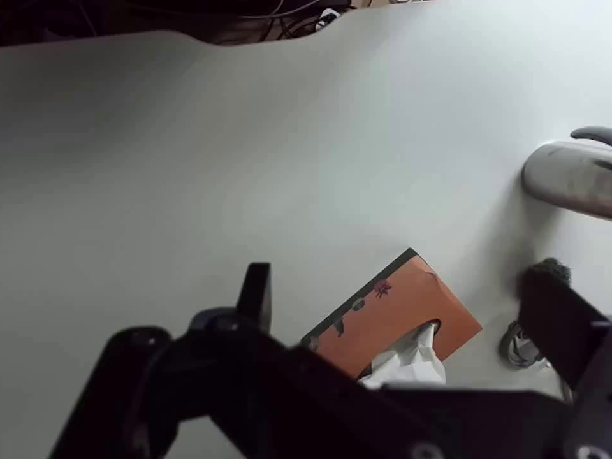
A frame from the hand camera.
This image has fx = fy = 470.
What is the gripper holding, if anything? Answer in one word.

Nothing

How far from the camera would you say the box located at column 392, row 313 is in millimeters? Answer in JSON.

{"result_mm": 643}

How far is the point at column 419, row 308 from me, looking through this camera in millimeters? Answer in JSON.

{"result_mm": 643}

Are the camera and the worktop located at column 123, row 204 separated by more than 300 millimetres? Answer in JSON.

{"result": true}

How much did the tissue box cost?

I can't tell its price from the photo.

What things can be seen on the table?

An orange tissue box, a whitish container and a small dark object

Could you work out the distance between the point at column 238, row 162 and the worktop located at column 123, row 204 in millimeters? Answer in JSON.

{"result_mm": 180}

